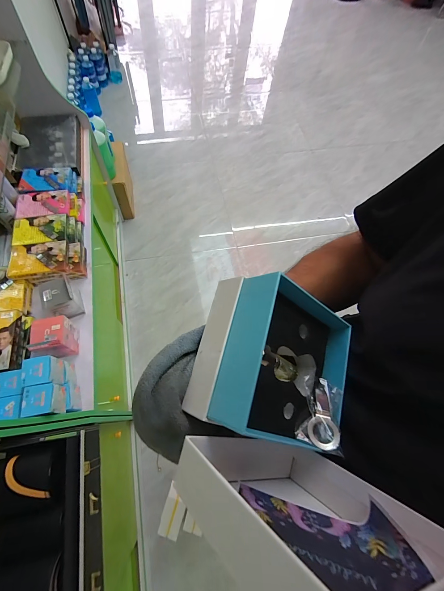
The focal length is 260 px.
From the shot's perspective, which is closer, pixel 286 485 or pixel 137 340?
pixel 286 485

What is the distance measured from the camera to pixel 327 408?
0.214 meters

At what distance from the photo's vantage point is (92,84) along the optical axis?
5.827 ft

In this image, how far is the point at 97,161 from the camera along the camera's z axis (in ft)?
3.853

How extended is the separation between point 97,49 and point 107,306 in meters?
2.005

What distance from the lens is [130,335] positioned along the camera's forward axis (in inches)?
51.11

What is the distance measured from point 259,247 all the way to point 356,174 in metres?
0.941

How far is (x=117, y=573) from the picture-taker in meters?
0.904

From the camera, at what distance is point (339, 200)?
188.4cm

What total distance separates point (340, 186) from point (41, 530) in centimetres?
220.9

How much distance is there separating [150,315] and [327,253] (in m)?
1.144

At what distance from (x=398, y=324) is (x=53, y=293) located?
0.741 m

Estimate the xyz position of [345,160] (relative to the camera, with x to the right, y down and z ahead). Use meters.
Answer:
(0.883, -1.005, 2.009)

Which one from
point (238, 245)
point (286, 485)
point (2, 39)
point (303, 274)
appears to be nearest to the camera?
point (286, 485)

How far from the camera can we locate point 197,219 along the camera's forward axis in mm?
1694

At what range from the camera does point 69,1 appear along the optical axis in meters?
1.775

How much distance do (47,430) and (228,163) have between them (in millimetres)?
1903

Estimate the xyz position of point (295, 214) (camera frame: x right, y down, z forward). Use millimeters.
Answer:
(484, -569, 1849)

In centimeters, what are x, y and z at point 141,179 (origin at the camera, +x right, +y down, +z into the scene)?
(-58.0, -80.6, 172.9)

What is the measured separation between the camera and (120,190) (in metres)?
1.403

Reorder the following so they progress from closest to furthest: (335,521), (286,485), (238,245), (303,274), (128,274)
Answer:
(335,521)
(286,485)
(303,274)
(128,274)
(238,245)

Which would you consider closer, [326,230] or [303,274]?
[303,274]

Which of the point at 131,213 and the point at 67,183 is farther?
the point at 131,213
